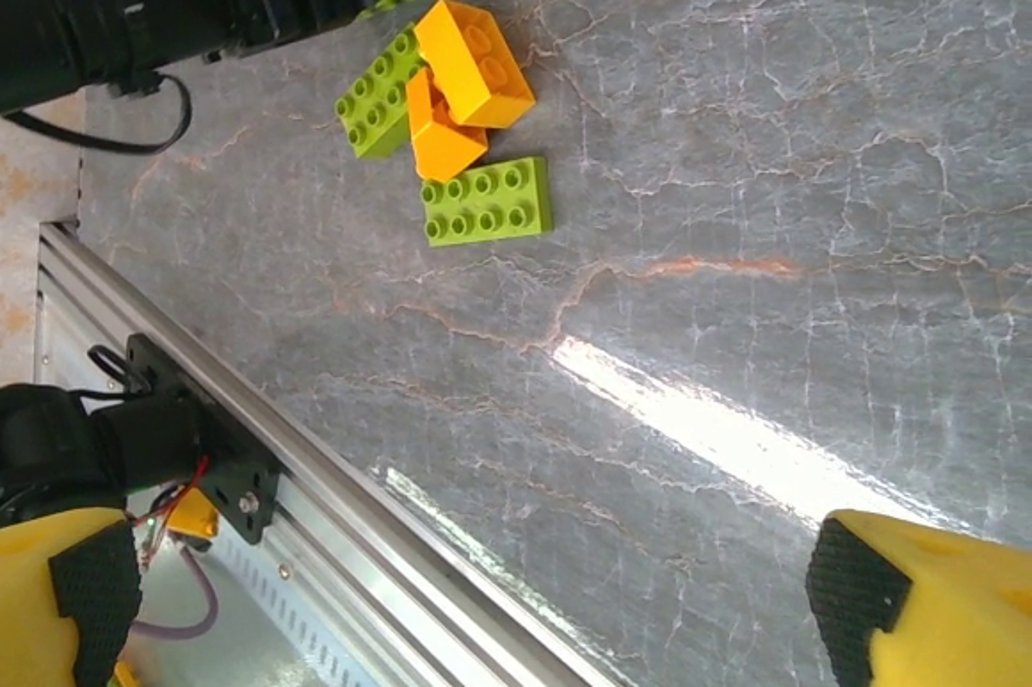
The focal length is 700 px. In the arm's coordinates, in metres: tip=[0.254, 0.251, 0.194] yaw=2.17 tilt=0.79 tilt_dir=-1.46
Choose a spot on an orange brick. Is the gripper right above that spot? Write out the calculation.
Orange brick: at (472, 63)
Where the gripper would land: (835, 341)
Gap right in the image: about -0.126 m
Gap up in the image: about 0.098 m
Image right, in the arm's axes = (cos(yaw), sin(yaw)) = (cos(2.17), sin(2.17)) = (-0.564, 0.826)
Image up, in the arm's axes = (-sin(yaw), cos(yaw)) = (-0.826, -0.564)
Move = gap right * image right + gap up * image up = -0.126 * (-0.564, 0.826) + 0.098 * (-0.826, -0.564) = (-0.010, -0.159) m
Target = tip + move = (0.254, 0.251) + (-0.010, -0.159) = (0.244, 0.092) m
Distance to move = sqrt((-0.010)^2 + (-0.159)^2) = 0.159 m
Lined up (within 0.02 m)? 0.159 >= 0.02, so no
